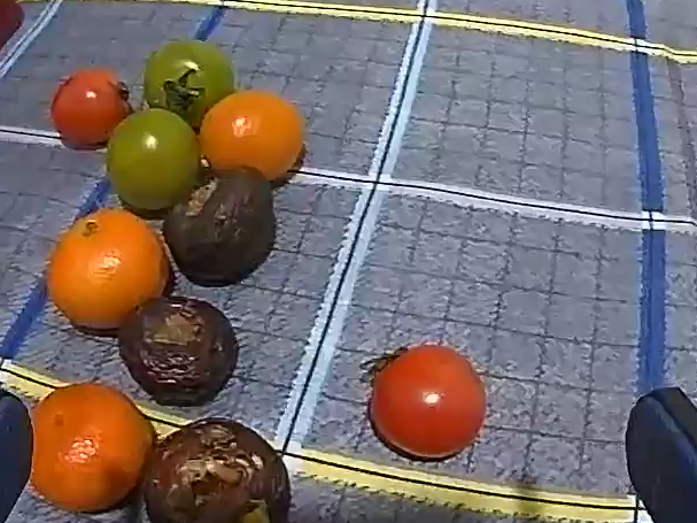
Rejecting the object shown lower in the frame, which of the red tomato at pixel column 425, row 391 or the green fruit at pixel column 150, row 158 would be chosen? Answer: the green fruit
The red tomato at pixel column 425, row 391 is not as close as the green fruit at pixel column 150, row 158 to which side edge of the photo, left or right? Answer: left
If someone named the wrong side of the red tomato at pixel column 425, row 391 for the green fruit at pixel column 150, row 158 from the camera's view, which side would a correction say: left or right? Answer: left
